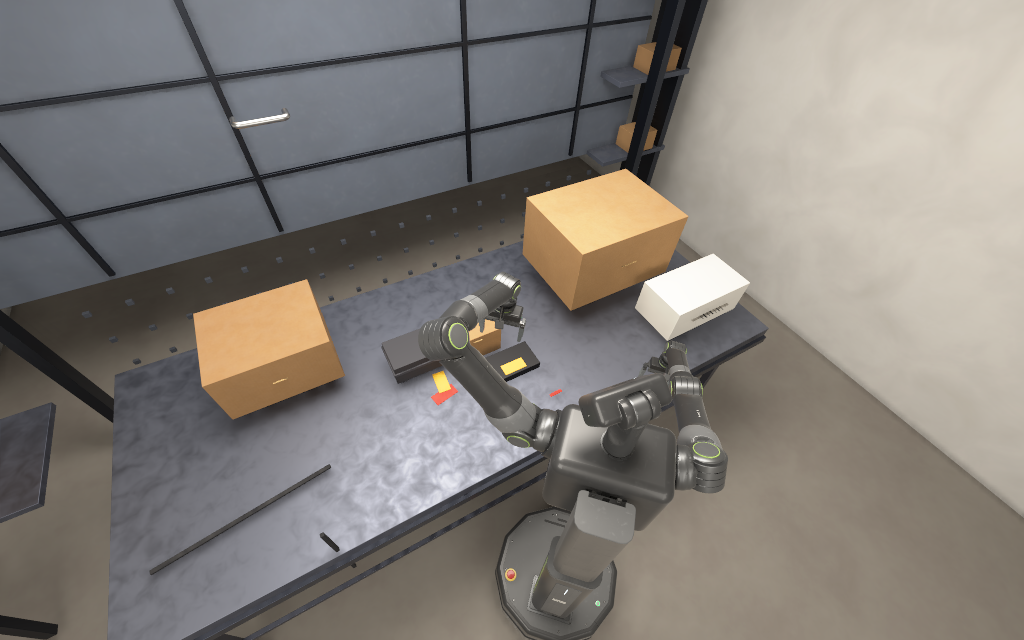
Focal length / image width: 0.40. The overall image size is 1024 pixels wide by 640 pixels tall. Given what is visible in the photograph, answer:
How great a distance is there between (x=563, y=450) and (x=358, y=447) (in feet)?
2.947

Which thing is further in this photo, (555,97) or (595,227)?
(555,97)

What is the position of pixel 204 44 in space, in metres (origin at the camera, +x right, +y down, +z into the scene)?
(-1.170, -1.048, 1.650)

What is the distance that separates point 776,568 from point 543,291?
1.777 metres

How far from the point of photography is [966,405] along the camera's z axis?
2.387 meters

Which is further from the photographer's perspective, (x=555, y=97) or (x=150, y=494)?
(x=555, y=97)

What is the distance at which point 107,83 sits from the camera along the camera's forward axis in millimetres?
1592

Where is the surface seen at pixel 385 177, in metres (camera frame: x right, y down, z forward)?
(-0.696, -0.784, 2.387)

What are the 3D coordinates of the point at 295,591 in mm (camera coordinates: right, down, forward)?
(-667, 836, 1335)

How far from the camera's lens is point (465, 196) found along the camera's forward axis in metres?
4.095

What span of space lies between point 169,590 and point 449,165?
220.9 centimetres

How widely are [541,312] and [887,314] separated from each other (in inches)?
84.69

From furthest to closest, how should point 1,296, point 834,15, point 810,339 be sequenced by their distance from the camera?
point 810,339, point 834,15, point 1,296

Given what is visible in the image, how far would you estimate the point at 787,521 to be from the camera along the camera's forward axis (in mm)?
2277

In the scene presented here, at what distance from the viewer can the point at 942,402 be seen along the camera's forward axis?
2482mm

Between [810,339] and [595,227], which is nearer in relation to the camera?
[595,227]

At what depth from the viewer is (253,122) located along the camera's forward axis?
1052mm

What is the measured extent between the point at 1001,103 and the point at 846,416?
1.747 metres

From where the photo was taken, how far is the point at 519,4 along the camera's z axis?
2.115 metres

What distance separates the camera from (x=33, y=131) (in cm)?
158.2

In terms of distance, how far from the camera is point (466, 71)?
86.31 inches

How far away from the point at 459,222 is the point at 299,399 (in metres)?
2.458

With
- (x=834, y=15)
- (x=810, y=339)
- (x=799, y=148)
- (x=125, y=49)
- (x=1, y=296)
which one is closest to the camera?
(x=125, y=49)
